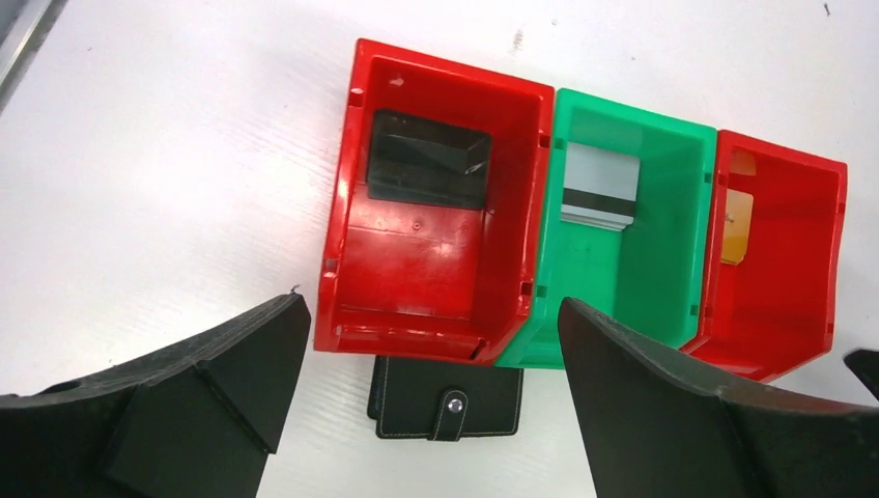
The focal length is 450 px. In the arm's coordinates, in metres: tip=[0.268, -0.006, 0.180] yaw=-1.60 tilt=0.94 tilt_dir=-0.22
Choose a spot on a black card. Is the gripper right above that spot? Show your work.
Black card: at (428, 159)
Going straight down, the gripper lands at: (380, 283)
Gap right in the image ≈ 0.032 m
Gap up in the image ≈ 0.088 m
Image right, in the arm's axes = (cos(yaw), sin(yaw)) = (cos(-1.60), sin(-1.60)) = (-0.029, -1.000)
Image up, in the arm's axes = (-sin(yaw), cos(yaw)) = (1.000, -0.029)
Move = gap right · image right + gap up · image up = 0.032 · (-0.029, -1.000) + 0.088 · (1.000, -0.029) = (0.087, -0.035) m
Target = tip + move = (0.268, -0.006) + (0.087, -0.035) = (0.355, -0.041) m
Length of the move = √(0.087² + (-0.035)²) = 0.094 m
Lined up (within 0.02 m)? 0.094 ≥ 0.02, so no
